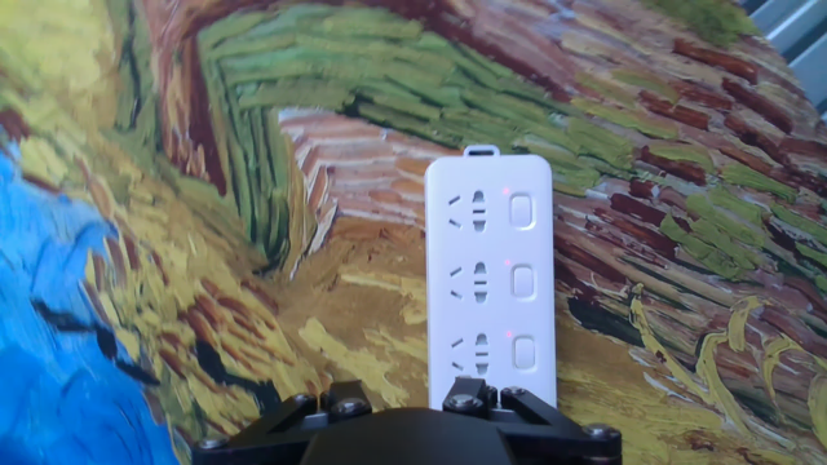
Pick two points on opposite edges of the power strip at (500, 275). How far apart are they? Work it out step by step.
Physical size ≈ 7.3 cm
Edges: (426, 277), (552, 275)
Apparent size = √((552 - 426)² + (277 - 275)²) = 126 px
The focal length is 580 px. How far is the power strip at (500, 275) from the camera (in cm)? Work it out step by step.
Depth = focal length · physical size / apparent size = 580 · 7.3 / 126 = 33.6 cm
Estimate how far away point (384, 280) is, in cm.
36.5
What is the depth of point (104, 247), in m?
0.357
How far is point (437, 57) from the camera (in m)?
0.363
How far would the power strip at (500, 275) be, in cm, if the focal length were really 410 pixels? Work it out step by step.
Depth = focal length · physical size / apparent size = 410 · 7.3 / 126 = 23.8 cm
